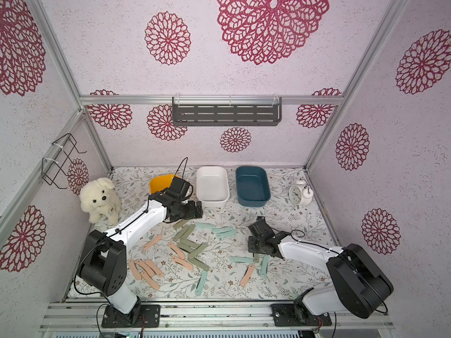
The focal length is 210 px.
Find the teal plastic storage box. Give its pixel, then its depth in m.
(252, 181), 1.213 m
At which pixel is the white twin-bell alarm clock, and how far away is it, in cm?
(298, 194), 103.3 cm
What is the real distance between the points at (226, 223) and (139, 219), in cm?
55.4
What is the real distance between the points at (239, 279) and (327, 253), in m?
0.422
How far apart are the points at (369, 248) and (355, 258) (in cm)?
47.7
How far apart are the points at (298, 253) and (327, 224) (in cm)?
56.6
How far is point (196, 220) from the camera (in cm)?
101.7
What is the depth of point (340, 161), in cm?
101.6
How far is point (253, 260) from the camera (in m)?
0.884
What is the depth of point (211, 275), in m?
0.853
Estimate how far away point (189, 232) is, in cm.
96.4
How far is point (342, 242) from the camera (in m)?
0.991
